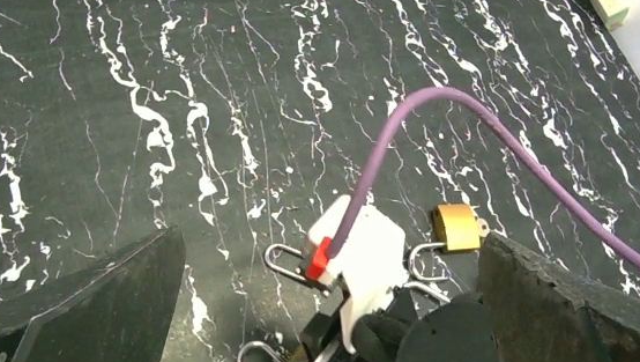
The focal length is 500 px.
* **depth at the point at (7,27):** 44 cm
* **which farther the point at (96,333) or the point at (384,287):** The point at (384,287)
* **depth reading for the point at (337,126):** 52 cm
* **estimated 3D distance, the point at (228,19) to the point at (464,179):** 31 cm
